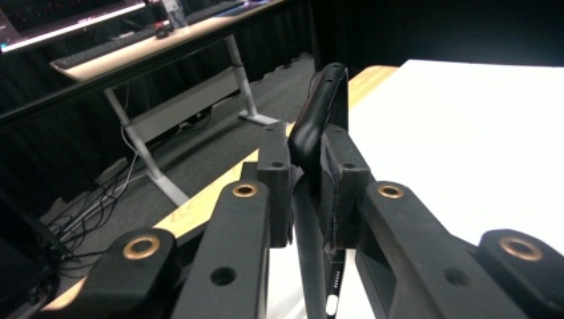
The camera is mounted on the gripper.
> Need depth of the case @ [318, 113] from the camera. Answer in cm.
It's 12.2 cm away.
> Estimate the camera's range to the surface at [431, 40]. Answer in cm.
Maybe 118.5 cm.
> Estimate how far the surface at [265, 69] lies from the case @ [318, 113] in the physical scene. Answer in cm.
My estimate is 251.3 cm.
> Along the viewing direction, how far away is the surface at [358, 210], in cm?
Close to 8.4 cm.
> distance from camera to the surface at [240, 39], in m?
Roughly 2.239 m from the viewpoint.
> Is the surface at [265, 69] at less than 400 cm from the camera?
yes
